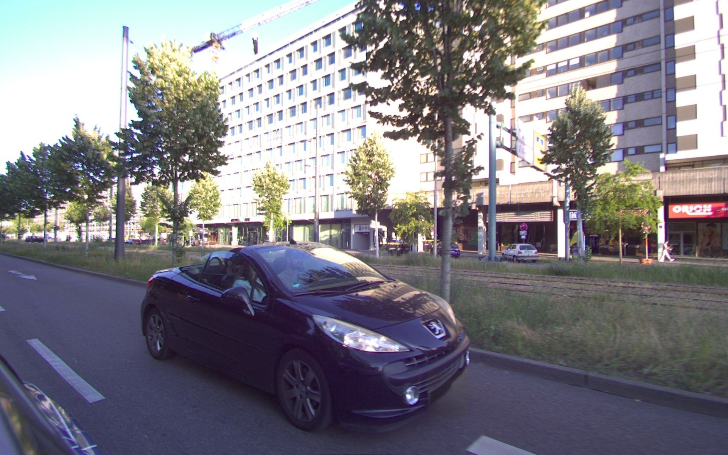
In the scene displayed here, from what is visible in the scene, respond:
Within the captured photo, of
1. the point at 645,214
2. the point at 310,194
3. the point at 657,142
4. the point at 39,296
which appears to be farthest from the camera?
the point at 310,194

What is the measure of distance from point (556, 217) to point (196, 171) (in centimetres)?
3712

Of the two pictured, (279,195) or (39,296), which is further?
(279,195)

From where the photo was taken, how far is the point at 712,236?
31.6 metres

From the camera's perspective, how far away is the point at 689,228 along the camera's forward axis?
115ft

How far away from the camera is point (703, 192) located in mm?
26722

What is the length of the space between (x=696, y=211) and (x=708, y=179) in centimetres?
270

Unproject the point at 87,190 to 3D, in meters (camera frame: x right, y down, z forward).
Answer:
(-13.67, -1.73, 19.07)

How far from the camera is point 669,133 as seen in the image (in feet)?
126

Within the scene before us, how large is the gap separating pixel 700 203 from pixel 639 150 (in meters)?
14.0

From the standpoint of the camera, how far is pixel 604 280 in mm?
12587

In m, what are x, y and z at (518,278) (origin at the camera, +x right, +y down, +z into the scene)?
(5.25, 1.67, 12.43)

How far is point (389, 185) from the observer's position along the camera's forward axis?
20783 mm

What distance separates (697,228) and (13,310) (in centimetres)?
4670

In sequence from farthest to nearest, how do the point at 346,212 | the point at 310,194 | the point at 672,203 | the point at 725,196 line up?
1. the point at 310,194
2. the point at 346,212
3. the point at 725,196
4. the point at 672,203

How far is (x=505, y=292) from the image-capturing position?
8643 millimetres

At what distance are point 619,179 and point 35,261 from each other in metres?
35.5

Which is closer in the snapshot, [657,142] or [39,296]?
[39,296]

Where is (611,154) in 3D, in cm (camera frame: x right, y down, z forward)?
(1001, -277, 1493)

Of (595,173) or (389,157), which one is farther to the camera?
(389,157)

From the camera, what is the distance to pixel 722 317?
19.4 feet

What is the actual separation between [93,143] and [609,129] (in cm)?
2340

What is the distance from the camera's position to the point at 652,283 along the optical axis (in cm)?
1128
